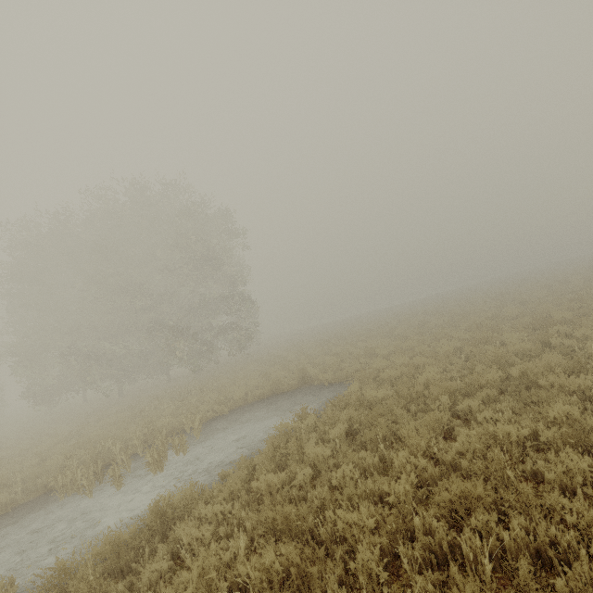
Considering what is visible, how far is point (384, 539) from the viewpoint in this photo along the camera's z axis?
3.59m

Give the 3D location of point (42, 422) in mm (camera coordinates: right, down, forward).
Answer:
(-18751, 9256, 21859)

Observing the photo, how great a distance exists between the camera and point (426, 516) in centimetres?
376

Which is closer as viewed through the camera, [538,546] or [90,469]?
[538,546]

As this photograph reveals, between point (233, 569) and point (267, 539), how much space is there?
74 cm

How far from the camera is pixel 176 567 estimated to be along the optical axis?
461 centimetres

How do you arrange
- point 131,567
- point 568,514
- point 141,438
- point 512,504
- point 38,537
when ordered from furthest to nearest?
point 141,438 > point 38,537 > point 131,567 > point 512,504 > point 568,514

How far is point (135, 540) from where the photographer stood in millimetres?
5305

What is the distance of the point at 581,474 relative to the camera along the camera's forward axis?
3.80 m

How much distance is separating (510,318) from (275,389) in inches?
489

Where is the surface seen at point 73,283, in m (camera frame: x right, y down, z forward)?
(-18.34, -1.03, 24.41)

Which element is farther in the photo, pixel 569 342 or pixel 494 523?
pixel 569 342

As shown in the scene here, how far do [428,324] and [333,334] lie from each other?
39.7 feet

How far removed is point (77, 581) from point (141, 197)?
79.1ft

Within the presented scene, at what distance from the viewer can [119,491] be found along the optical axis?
8.00 meters

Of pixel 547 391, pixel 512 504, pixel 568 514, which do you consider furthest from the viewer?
pixel 547 391

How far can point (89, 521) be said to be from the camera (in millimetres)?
6980

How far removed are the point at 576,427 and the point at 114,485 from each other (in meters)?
11.0

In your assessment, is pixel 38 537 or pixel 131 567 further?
pixel 38 537

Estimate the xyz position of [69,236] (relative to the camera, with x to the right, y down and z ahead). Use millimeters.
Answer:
(-17621, -4630, 22969)

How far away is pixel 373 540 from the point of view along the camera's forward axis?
12.0 ft
